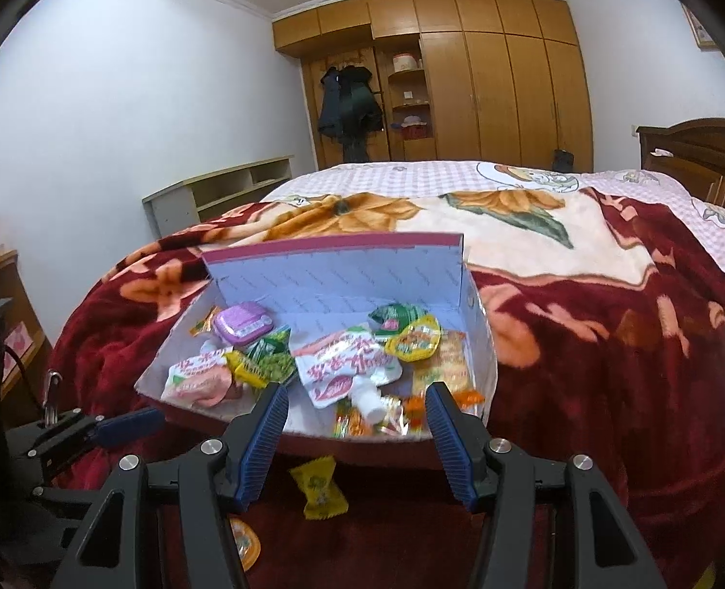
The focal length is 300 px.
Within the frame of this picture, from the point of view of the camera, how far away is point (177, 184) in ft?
3.844

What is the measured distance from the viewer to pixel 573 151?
2.052m

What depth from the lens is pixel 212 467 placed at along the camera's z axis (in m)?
0.061

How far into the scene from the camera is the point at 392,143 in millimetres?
2992

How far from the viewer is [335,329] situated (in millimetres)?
295

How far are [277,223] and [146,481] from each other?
2.051ft

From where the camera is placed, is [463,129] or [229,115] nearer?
[229,115]

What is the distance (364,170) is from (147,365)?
971 mm

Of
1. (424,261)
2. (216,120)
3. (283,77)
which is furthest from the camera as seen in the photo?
(283,77)

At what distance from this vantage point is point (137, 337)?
1.054 feet

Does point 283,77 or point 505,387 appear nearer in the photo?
point 505,387

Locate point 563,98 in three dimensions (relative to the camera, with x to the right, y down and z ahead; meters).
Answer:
(1.858, -1.861, 1.831)

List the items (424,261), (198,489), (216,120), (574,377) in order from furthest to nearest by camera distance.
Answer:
(216,120) > (424,261) > (574,377) > (198,489)

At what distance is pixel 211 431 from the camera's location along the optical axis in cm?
19.4

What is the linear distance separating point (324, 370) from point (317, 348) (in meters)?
0.028

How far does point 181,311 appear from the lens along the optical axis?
14.88 inches

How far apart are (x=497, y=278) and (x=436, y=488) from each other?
27.5 cm

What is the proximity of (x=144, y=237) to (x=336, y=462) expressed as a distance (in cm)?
170.2

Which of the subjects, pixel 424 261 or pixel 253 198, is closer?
pixel 424 261

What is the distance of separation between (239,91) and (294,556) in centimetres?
275.6

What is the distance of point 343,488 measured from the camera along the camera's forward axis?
175 mm

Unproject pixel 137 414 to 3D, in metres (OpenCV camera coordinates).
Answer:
(-0.149, 0.077, 0.142)

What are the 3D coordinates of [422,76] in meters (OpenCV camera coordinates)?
(0.618, -2.233, 2.392)
